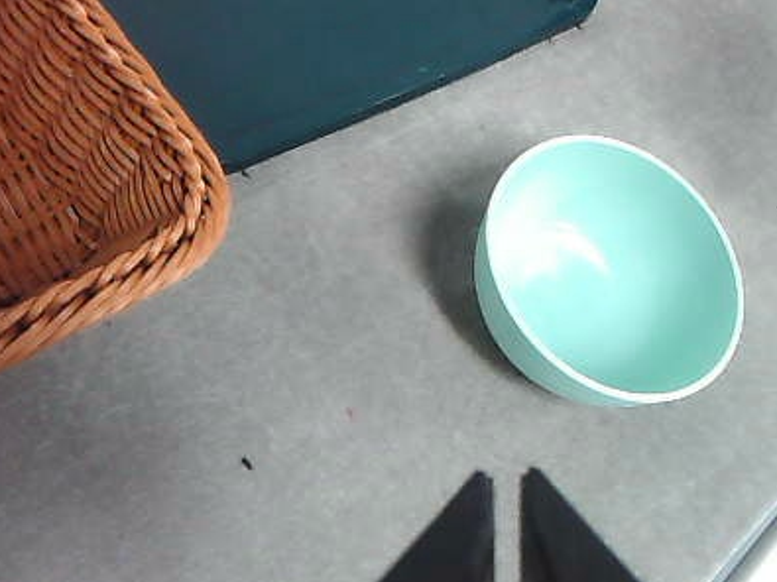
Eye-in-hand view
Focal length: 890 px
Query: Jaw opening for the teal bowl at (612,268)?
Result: 117 mm
